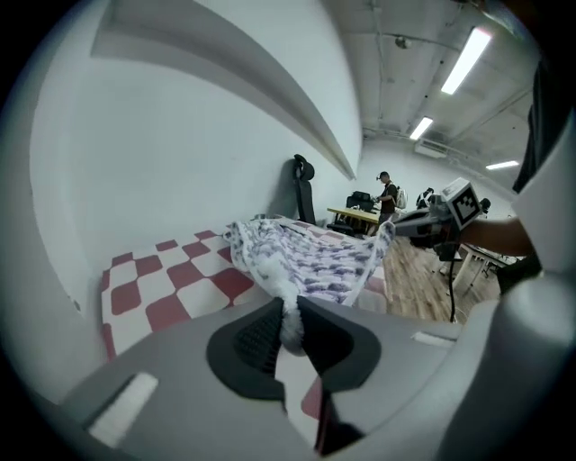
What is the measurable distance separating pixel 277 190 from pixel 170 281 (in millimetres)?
768

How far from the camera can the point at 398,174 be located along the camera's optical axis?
3318mm

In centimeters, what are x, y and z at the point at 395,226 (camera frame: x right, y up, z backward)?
(22.4, 0.7, -23.8)

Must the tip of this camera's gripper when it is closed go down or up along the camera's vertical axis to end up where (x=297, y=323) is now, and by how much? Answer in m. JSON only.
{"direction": "down", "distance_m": 0.021}

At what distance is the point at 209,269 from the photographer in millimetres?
277

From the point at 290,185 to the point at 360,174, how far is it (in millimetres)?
3989

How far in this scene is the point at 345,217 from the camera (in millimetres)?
2085

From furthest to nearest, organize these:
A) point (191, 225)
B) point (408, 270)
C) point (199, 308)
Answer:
point (408, 270), point (191, 225), point (199, 308)

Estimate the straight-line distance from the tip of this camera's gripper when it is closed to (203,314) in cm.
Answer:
17.4

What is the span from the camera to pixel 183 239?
37.6 centimetres

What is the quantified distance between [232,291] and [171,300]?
0.114 metres

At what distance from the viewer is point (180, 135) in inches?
12.50

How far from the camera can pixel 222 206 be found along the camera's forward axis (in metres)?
0.558

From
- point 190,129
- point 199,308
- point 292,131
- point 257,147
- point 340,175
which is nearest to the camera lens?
point 199,308

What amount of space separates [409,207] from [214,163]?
4.870 metres

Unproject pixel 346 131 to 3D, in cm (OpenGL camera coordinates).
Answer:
(83.7, 139.0, -157.7)

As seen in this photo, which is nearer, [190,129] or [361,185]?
[190,129]

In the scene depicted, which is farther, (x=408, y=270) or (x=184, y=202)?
(x=408, y=270)

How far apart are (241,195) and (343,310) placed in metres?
0.648

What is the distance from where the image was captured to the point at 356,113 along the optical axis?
2.030 meters

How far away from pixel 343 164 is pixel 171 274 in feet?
8.904

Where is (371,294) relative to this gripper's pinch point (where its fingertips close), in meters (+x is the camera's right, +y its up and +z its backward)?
(0.182, -0.095, -0.153)

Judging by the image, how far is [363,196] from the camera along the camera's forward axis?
87.42 inches

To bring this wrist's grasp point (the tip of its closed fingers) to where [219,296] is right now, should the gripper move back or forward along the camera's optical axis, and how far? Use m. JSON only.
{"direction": "forward", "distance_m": 0.106}

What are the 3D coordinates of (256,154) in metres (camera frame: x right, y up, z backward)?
(-0.155, 0.384, -0.632)

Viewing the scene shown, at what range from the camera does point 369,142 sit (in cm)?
358.0

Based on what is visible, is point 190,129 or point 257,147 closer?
point 190,129
